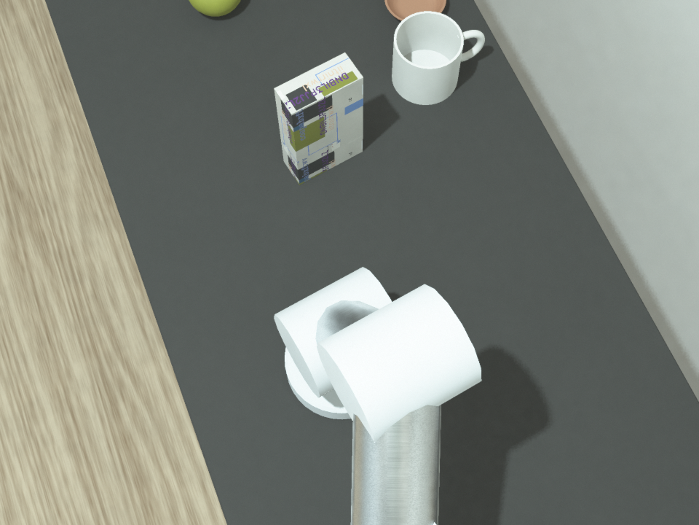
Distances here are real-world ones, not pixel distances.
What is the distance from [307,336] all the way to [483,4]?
1334 millimetres

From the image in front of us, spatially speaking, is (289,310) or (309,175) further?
(309,175)

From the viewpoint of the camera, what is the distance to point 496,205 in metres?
1.284

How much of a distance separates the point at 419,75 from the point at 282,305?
342 millimetres

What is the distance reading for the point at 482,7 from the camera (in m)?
2.180

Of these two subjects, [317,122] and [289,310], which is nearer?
[289,310]

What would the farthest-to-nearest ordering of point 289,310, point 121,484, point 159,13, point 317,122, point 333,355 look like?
point 121,484, point 159,13, point 317,122, point 289,310, point 333,355

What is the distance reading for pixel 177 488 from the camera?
1.972 meters

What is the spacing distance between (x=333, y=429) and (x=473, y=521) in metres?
0.189

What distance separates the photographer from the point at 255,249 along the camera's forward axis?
4.140ft

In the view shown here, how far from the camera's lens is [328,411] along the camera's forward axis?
3.760 ft

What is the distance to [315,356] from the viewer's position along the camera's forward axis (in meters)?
1.036

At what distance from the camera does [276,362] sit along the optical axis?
1202mm

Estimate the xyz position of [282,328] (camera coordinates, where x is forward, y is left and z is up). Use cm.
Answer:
(107.7, 7.2, -7.0)

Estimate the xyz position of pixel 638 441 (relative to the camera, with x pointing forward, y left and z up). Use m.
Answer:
(1.161, -0.333, -0.206)

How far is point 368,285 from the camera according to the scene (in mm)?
1062

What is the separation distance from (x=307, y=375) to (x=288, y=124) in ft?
0.992
